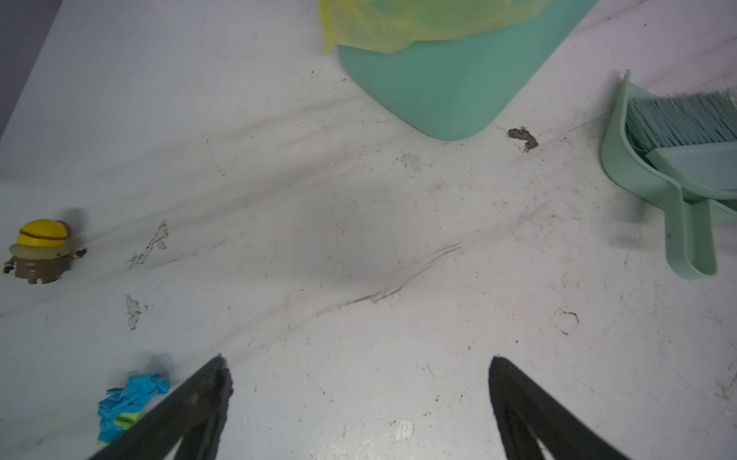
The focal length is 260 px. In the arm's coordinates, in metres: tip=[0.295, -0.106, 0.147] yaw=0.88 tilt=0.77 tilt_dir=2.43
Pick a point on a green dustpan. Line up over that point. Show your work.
Green dustpan: at (661, 186)
Spot straight below the gripper: (356, 341)
Offset right in the picture ≈ 0.276 m
Offset up in the picture ≈ 0.120 m
Picture right, in the arm's axes = (cos(yaw), sin(yaw)) = (cos(0.88), sin(0.88)) = (0.637, 0.771)
Picture up, in the arm's axes = (-sin(yaw), cos(yaw)) = (-0.771, 0.637)
Move = offset right × picture right + offset up × picture up = 0.276 × (0.637, 0.771) + 0.120 × (-0.771, 0.637) = (0.083, 0.289) m
New position = tip + move = (0.295, -0.106) + (0.083, 0.289) = (0.378, 0.183) m
Distance to move = √(0.083² + 0.289²) = 0.301 m
Lined up to begin with (within 0.02 m)? 0.301 ≥ 0.02, so no
